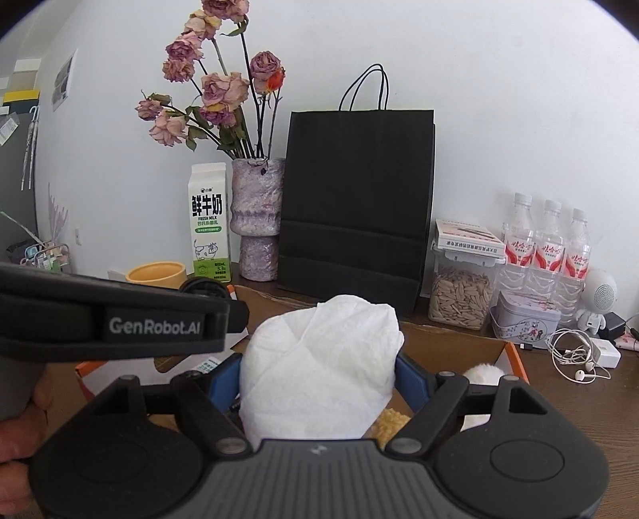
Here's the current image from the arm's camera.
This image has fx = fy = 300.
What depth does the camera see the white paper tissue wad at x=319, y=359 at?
117 millimetres
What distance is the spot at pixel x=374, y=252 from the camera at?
465 millimetres
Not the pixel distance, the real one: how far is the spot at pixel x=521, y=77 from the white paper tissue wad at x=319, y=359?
606 millimetres
